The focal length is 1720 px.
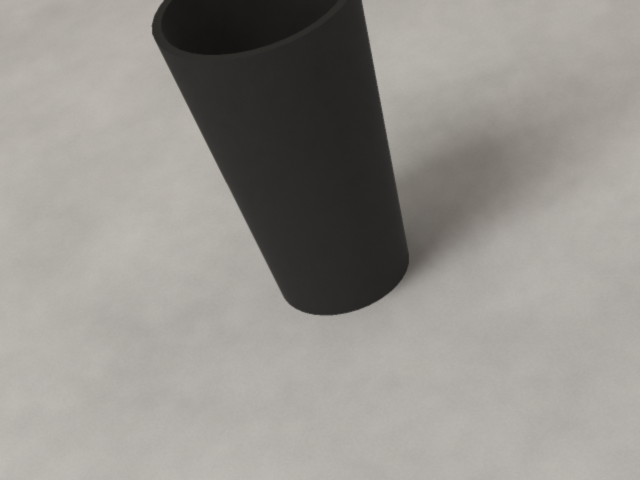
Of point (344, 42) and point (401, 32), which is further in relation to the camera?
point (401, 32)

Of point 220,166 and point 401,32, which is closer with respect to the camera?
point 220,166

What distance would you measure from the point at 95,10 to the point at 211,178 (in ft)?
0.561

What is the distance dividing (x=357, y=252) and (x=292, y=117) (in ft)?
0.203

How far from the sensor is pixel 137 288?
0.622 m

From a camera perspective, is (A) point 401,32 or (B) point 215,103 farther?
(A) point 401,32

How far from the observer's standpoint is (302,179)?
0.539 m

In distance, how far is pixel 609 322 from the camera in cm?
54.1

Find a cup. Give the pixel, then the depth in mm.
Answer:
(295, 139), 528 mm

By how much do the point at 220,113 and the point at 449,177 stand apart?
12.6 cm

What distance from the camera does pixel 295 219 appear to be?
1.807 feet

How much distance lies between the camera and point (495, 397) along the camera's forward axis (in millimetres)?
529

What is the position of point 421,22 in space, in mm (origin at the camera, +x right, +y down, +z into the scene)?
(42, -90, 714)

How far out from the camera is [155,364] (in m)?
0.585

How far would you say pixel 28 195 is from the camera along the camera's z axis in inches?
27.19

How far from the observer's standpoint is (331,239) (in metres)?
0.557

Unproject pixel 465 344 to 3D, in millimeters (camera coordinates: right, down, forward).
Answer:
(47, 34, 551)
